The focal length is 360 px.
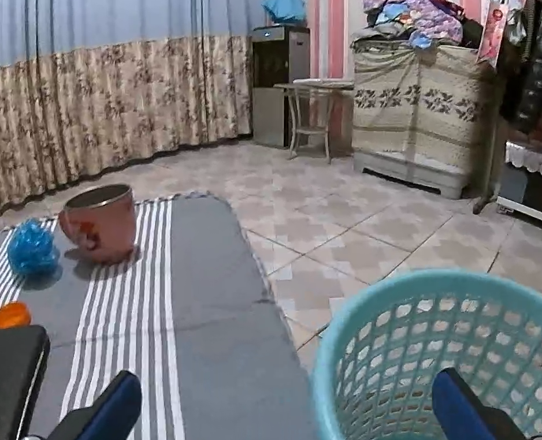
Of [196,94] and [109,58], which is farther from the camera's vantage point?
[196,94]

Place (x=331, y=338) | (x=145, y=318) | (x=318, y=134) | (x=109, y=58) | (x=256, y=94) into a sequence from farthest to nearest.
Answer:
1. (x=256, y=94)
2. (x=318, y=134)
3. (x=109, y=58)
4. (x=145, y=318)
5. (x=331, y=338)

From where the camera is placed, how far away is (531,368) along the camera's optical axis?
245 mm

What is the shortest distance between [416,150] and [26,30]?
2.547 m

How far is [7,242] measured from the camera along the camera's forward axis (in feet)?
1.353

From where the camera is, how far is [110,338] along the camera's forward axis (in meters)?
0.250

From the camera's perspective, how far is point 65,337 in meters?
0.249

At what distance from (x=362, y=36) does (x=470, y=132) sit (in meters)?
0.847

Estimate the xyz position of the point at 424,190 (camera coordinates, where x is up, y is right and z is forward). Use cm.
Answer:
(19.0, 89.9, 195.8)

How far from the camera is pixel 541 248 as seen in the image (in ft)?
4.395

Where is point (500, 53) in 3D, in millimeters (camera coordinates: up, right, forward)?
(875, 1107, 1359)

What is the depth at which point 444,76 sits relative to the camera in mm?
1644

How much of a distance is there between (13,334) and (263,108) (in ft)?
9.392

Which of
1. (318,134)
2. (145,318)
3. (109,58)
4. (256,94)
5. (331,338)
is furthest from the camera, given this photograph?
(256,94)

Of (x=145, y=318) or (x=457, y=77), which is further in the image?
(x=457, y=77)

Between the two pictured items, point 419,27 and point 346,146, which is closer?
point 419,27

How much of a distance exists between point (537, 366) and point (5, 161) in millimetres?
2605

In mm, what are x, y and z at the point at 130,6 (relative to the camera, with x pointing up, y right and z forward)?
(1583, -1013, 2108)

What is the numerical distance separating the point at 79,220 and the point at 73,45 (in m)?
2.325

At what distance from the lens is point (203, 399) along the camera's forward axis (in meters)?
0.200

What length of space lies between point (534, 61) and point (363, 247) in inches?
49.58

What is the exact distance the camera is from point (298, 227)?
1522mm

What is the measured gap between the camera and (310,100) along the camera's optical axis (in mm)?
2674
